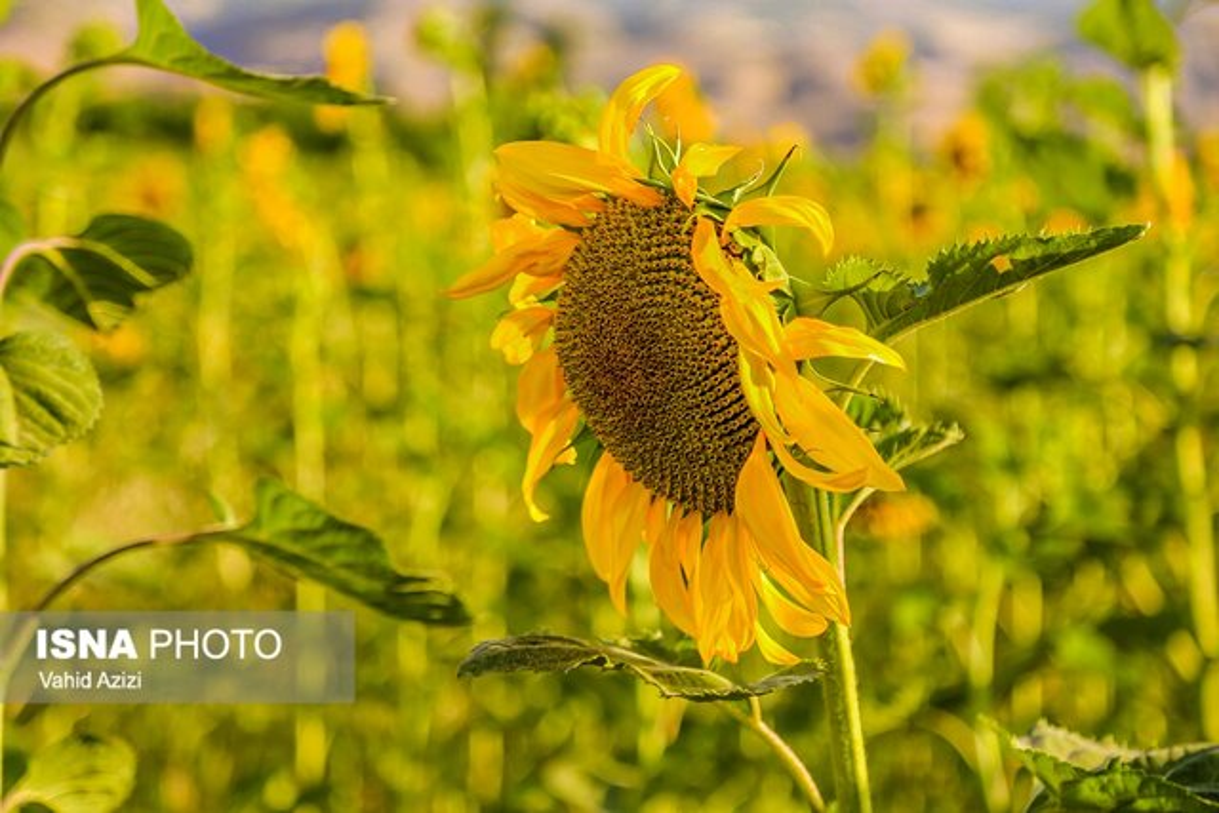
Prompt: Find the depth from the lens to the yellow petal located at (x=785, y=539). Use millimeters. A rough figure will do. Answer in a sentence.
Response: That's 908 mm.

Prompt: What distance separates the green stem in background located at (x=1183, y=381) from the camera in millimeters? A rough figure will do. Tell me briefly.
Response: Estimated at 1815 mm.

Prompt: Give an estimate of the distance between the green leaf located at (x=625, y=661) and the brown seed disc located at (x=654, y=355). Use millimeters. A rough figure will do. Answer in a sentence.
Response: It comes to 143 mm.

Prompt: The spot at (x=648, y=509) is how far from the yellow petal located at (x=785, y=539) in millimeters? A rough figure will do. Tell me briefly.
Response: 120 mm

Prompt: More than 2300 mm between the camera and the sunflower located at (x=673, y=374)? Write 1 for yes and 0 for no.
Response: 0

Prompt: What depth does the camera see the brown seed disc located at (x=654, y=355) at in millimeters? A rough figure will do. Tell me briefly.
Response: Roughly 955 mm.

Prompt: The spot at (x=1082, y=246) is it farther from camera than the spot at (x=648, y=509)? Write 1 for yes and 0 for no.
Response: 0

